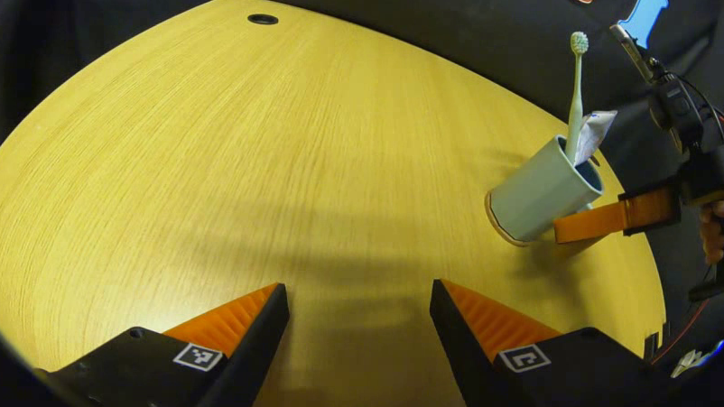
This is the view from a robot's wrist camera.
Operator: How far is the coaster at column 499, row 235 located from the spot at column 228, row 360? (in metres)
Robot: 0.285 metres
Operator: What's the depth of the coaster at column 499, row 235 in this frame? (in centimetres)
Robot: 28.8 centimetres
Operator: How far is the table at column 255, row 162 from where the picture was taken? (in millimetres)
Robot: 232 millimetres
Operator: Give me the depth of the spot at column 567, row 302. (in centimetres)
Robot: 26.2 centimetres
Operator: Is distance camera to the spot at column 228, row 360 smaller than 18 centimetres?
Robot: yep
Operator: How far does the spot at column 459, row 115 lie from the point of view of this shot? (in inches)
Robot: 16.3 inches
